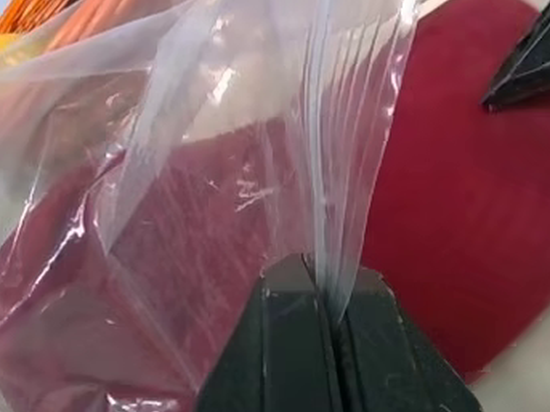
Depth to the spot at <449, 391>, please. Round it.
I'd say 0.07 metres.
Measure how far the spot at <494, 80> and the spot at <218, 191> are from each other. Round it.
About 0.08 metres apart.
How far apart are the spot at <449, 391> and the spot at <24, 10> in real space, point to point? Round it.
Approximately 0.54 metres.
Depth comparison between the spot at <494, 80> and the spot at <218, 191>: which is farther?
The spot at <494, 80>, I'd say.
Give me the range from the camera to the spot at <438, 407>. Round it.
Looks like 0.07 metres.
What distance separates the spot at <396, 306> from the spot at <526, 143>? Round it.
I'd say 0.11 metres.
